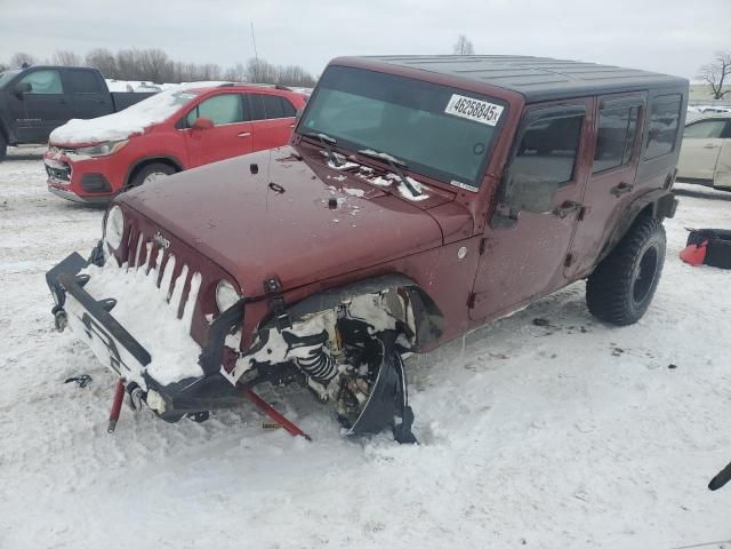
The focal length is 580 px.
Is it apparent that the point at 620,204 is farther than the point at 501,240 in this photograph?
Yes

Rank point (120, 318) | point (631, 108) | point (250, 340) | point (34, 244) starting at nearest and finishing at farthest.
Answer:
point (250, 340)
point (120, 318)
point (631, 108)
point (34, 244)

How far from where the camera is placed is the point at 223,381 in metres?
2.53

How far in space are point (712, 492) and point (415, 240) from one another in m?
1.97

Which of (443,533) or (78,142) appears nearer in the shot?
(443,533)

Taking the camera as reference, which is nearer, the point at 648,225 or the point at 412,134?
the point at 412,134

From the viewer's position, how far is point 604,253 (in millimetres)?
4434

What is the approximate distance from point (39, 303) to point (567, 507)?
4059mm

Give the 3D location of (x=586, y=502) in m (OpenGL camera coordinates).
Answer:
(1.08, -1.11, -2.82)

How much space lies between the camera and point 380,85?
3719 millimetres

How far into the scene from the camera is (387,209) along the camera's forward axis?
2980 millimetres

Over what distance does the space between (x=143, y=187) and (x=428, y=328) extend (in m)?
1.86

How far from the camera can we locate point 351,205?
301 centimetres

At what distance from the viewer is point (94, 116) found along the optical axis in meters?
10.8

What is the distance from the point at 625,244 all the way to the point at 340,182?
8.39 ft

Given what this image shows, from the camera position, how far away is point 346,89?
12.9ft

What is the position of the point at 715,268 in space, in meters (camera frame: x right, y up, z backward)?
(3.79, 0.07, -6.27)

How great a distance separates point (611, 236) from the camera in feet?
14.3

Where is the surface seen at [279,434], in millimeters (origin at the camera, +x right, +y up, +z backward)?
(-474, -875, -3184)

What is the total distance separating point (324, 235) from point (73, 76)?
10168 mm

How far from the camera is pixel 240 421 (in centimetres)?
328

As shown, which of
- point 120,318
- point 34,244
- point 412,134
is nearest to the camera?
point 120,318

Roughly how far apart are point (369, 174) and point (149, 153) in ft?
15.6
